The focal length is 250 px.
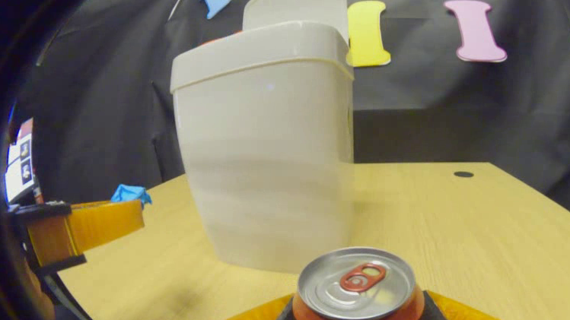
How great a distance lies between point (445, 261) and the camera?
0.673ft

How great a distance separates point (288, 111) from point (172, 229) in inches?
14.89

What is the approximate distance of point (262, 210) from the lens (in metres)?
0.244

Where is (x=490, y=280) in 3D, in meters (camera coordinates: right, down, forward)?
(0.196, 0.136, 0.145)

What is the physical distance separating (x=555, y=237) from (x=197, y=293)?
18.84 inches

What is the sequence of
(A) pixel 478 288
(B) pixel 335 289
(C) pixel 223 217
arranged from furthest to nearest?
(C) pixel 223 217 > (A) pixel 478 288 > (B) pixel 335 289

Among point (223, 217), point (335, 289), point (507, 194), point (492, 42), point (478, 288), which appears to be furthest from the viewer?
point (492, 42)

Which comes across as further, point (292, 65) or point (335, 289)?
point (292, 65)

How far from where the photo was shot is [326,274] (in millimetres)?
114

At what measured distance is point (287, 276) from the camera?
25.0 cm

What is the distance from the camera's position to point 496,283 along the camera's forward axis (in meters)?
0.138

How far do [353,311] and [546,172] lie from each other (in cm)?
85.0

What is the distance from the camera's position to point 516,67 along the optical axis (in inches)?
16.89

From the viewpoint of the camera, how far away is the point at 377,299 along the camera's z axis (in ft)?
0.293

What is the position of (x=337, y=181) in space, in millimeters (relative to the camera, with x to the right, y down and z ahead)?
(51, 23, 230)

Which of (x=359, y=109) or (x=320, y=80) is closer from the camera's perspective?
(x=320, y=80)

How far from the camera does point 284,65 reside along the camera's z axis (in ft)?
0.657

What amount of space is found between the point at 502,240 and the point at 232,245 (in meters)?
0.350

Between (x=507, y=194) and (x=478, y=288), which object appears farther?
(x=507, y=194)

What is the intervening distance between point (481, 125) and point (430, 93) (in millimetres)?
196

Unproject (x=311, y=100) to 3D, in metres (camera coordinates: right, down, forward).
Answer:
(0.021, -0.060, 0.209)

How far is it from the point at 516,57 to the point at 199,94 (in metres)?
0.829

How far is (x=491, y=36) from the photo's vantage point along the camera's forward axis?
44.7 centimetres
